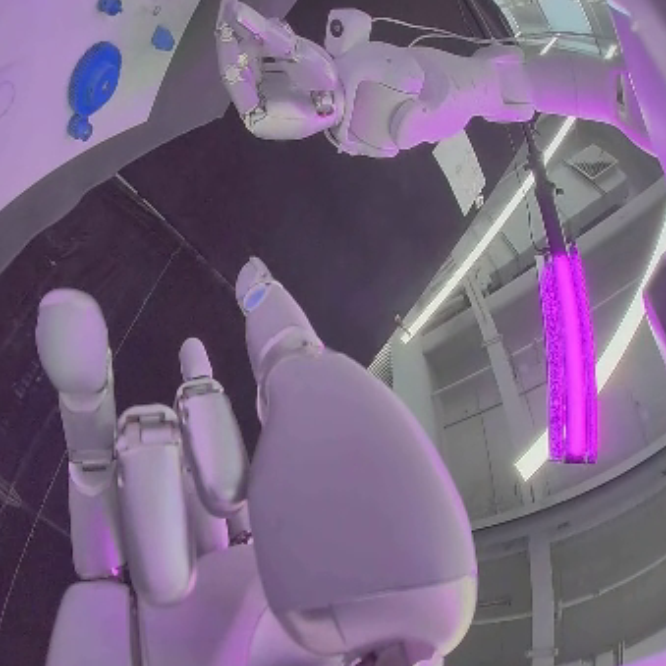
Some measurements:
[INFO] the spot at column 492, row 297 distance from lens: 312.8 centimeters
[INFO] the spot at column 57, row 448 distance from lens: 38.8 centimeters
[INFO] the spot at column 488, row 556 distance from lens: 153.9 centimeters
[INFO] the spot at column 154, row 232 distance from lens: 78.9 centimeters
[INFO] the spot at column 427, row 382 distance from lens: 301.4 centimeters
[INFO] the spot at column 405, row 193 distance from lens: 110.7 centimeters
